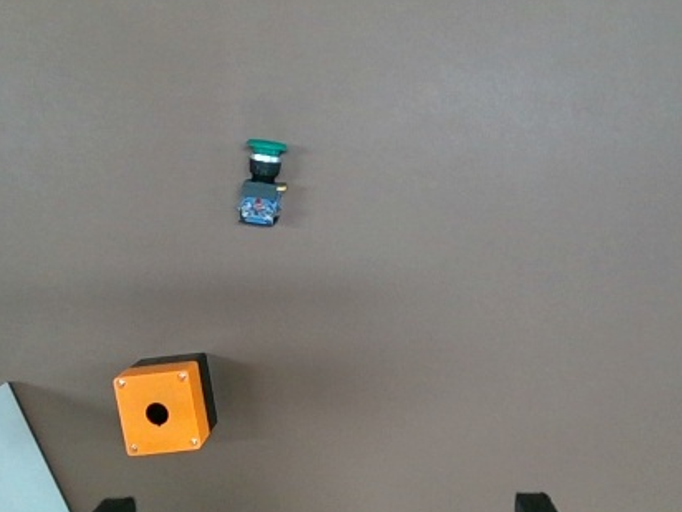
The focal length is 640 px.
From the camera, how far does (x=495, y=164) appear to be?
60.9 centimetres

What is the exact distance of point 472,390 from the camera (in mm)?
639

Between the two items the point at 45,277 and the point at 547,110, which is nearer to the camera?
the point at 547,110

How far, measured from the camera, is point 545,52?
59.2 cm

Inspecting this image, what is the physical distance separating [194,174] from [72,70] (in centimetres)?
15.2

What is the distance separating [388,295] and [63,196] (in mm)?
335

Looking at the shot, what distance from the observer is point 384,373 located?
25.35 inches

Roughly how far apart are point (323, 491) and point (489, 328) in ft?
0.795

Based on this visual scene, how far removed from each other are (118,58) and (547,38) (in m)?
0.405

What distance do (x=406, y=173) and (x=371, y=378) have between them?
208 millimetres

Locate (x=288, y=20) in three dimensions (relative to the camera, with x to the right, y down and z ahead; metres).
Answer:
(-0.048, -0.220, 0.607)

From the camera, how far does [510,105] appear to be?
1.970 feet

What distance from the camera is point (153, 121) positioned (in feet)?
2.064

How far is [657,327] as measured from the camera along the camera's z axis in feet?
2.024

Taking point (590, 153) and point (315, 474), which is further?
point (315, 474)

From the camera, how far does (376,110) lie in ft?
2.004

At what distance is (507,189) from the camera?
2.004 ft

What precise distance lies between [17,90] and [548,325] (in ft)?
1.861

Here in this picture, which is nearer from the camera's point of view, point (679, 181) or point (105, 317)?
point (679, 181)

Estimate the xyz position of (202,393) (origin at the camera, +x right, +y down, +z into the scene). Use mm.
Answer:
(-134, 134, 627)

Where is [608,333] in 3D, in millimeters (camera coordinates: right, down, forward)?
(266, 77, 621)
